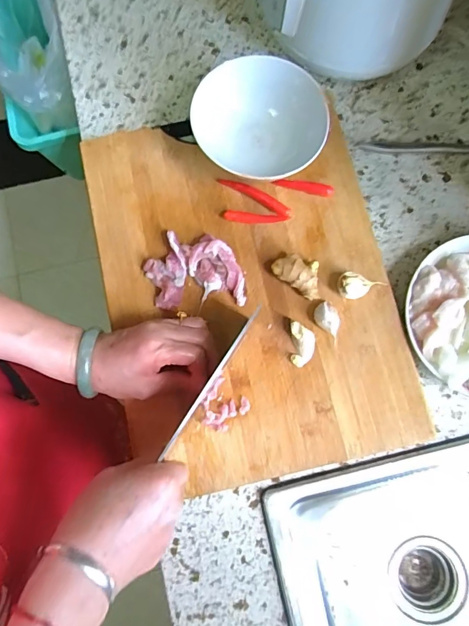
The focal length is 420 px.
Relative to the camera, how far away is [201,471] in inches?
16.07

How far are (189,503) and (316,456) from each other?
5.35 inches

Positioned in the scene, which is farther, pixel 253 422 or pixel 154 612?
pixel 154 612

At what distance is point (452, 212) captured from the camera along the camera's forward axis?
0.48 meters

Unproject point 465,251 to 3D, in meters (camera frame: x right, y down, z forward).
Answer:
(0.245, -0.065, 0.449)

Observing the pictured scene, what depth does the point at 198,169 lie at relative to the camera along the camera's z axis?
0.47 metres

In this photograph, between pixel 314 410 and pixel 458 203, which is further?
pixel 458 203

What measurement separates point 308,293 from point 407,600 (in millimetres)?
501

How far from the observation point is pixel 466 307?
1.391 feet

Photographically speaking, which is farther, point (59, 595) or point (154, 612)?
point (154, 612)

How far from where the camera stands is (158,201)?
1.529ft

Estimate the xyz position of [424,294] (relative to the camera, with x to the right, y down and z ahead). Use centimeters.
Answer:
(19.2, -1.9, 42.5)

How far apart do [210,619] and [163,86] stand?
1.903 feet

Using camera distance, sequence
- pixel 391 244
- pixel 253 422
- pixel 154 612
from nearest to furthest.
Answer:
pixel 253 422 < pixel 391 244 < pixel 154 612

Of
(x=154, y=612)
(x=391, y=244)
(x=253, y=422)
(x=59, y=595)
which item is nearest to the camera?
(x=59, y=595)

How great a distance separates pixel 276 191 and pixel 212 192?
0.07 metres

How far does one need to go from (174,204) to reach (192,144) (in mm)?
74

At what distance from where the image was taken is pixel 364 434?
1.347 ft

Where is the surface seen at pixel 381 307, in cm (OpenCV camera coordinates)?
(15.1, -0.5, 43.6)

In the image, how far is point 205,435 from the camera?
16.25 inches

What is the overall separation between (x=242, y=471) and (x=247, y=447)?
0.075 feet

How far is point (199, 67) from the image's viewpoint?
532mm

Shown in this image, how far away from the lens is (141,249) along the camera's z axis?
0.45m
